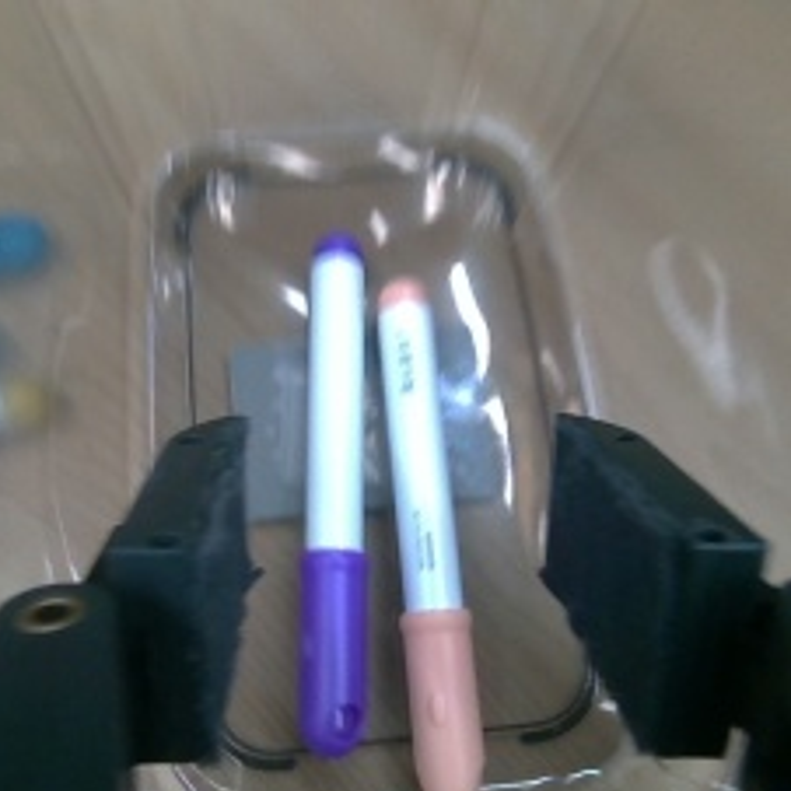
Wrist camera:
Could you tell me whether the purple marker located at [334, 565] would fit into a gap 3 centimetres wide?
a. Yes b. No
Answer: a
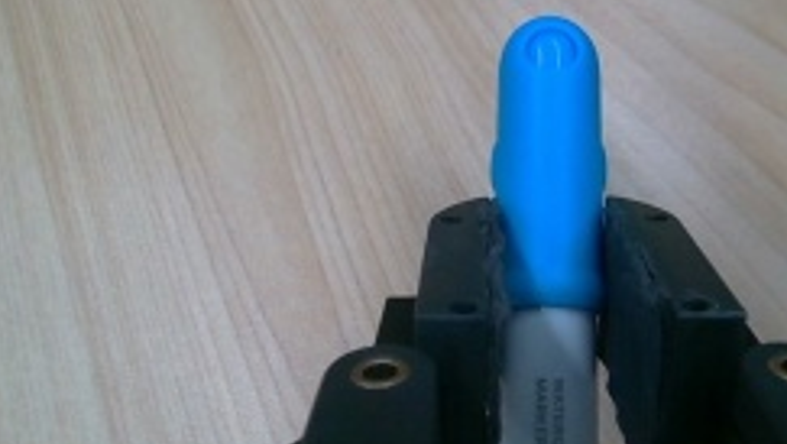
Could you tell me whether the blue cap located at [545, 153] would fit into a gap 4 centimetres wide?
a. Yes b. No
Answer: a
